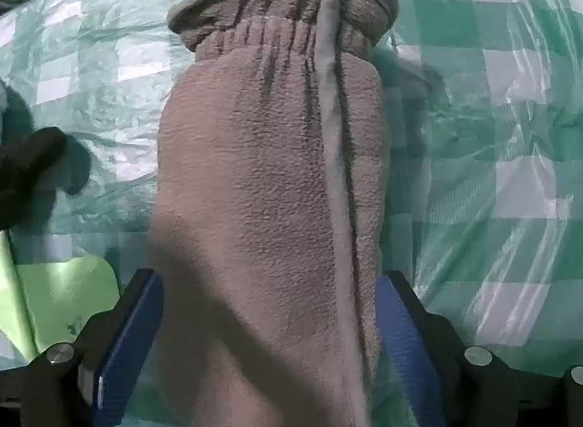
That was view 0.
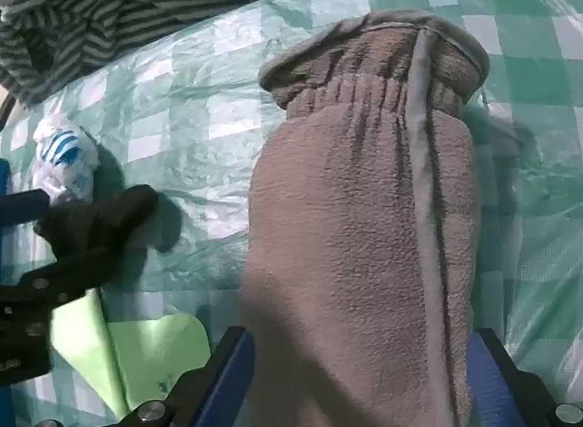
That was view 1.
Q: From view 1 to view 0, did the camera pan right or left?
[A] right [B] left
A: [A]
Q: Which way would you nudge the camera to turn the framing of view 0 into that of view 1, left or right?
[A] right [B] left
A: [B]
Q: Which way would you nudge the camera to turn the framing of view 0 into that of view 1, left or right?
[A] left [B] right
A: [A]
